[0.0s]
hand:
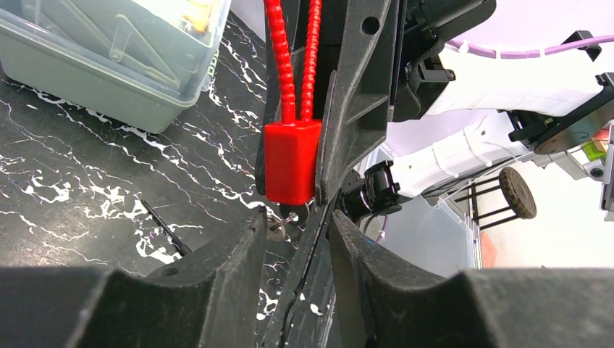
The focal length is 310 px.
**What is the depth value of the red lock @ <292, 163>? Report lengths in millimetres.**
Approximately 120 millimeters.

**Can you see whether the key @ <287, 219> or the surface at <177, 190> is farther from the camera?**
The key @ <287, 219> is deeper.

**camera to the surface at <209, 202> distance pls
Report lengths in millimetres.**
It's 471 millimeters away.

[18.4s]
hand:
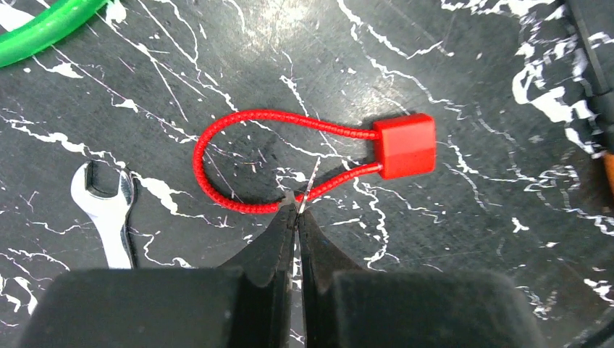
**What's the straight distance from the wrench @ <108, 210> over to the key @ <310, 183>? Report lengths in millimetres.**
Close to 121 millimeters.

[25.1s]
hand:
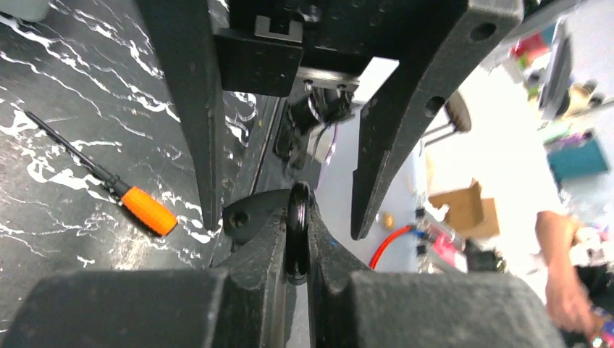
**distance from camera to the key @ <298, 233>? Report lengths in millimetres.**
The depth is 120 millimeters.

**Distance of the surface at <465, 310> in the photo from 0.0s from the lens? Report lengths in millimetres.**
It's 34 millimeters away.

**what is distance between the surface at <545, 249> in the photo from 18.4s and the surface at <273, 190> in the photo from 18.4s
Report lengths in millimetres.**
About 209 millimeters.

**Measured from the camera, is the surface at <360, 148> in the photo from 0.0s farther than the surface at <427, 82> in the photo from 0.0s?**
No

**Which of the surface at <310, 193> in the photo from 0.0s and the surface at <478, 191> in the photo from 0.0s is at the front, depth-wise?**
The surface at <310, 193> in the photo from 0.0s is closest.

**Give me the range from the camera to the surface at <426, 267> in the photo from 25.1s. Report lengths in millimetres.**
Approximately 812 millimeters.

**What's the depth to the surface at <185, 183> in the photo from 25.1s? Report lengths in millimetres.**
410 millimeters from the camera.

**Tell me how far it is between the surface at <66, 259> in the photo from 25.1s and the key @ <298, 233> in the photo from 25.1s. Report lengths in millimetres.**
Estimated: 293 millimeters.

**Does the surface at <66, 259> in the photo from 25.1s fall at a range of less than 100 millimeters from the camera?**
No

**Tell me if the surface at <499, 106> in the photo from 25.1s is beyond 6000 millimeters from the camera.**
No

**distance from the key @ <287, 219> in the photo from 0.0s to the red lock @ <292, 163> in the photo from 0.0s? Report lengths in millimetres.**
roughly 429 millimeters

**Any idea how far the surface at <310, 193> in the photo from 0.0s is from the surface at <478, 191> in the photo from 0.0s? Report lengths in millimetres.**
It comes to 2937 millimeters.

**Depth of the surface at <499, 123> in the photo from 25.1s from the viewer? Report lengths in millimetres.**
2455 millimeters from the camera.

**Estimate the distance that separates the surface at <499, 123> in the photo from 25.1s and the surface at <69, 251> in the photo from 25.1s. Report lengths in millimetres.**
I'd say 2846 millimeters.

